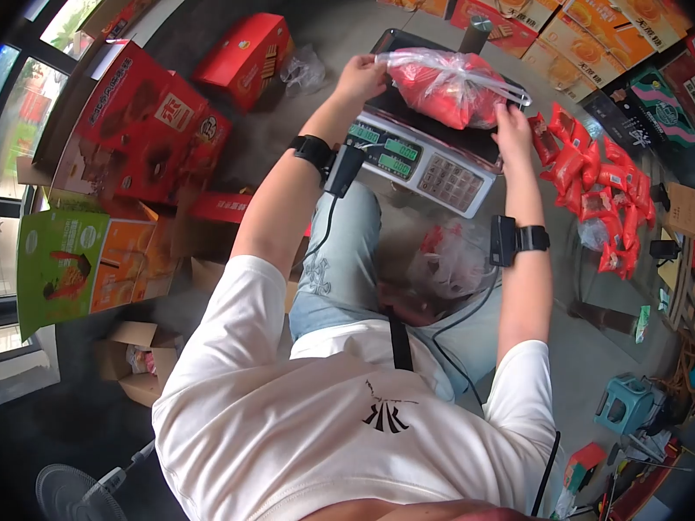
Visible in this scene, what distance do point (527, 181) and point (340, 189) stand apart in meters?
0.27

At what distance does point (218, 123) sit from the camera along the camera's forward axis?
0.93m

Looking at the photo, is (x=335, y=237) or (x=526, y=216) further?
(x=335, y=237)

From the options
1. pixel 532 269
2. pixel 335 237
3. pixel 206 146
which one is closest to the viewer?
pixel 532 269

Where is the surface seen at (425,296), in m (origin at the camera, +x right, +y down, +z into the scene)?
(0.288, 0.135, 0.951)

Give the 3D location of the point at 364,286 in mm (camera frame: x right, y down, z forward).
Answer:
(36, 56, 563)

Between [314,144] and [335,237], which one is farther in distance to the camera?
[335,237]

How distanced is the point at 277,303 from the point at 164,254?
0.93 m

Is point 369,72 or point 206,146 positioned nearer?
point 369,72

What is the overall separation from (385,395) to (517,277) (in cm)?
23.9

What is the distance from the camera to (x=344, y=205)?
530 millimetres

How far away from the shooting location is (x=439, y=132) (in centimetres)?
44.0

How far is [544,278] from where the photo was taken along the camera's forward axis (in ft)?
0.96

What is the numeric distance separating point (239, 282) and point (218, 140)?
986mm

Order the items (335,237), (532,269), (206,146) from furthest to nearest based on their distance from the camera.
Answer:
(206,146)
(335,237)
(532,269)

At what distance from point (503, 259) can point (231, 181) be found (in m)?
1.20

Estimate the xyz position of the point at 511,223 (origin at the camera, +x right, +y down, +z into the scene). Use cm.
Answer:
(22.2, -5.0, 31.2)

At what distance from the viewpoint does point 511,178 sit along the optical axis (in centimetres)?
33.1

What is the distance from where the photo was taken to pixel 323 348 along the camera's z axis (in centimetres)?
47.0

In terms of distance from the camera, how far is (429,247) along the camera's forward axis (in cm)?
92.3

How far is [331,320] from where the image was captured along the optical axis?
0.52 metres

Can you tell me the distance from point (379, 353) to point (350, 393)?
189 mm

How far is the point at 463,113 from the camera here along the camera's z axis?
35.8 centimetres
